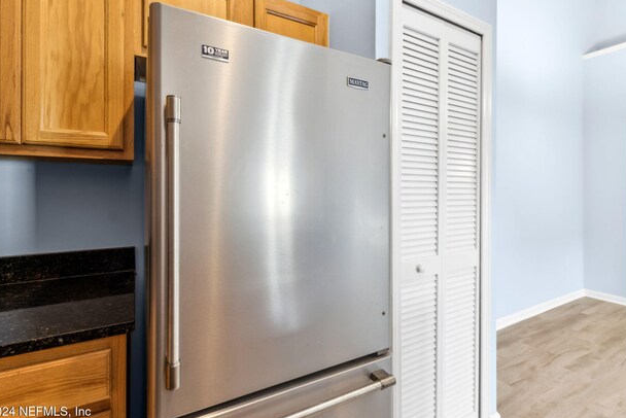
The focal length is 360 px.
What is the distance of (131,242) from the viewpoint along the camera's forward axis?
5.08 feet

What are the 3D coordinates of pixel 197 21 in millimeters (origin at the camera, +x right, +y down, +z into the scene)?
(-285, -462, 881)

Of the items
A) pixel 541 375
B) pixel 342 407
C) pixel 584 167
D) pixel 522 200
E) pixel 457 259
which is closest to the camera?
pixel 342 407

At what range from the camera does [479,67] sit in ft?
6.11

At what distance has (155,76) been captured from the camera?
842 mm

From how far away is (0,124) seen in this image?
107 centimetres

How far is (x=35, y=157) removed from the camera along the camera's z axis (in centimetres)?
118

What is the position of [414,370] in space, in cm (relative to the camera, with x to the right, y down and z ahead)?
(45, 72, 160)

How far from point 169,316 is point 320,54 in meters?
0.84

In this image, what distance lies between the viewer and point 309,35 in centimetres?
163

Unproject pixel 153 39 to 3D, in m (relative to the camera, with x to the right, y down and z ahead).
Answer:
(-0.38, -0.40, 0.84)

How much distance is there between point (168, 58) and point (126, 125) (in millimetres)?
512

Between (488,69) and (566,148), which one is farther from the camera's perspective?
(566,148)

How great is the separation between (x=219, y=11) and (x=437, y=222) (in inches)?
51.3

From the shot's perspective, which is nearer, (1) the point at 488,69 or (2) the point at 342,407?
(2) the point at 342,407

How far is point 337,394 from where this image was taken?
3.78 feet

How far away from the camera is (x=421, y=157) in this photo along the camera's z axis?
1.61 meters

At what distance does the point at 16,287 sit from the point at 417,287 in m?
1.58

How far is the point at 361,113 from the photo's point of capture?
119 centimetres

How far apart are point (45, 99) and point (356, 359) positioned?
52.4 inches

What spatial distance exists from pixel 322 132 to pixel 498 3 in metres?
3.44

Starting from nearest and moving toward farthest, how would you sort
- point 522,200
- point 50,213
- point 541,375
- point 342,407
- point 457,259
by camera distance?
point 342,407 < point 50,213 < point 457,259 < point 541,375 < point 522,200

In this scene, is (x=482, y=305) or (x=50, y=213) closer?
(x=50, y=213)
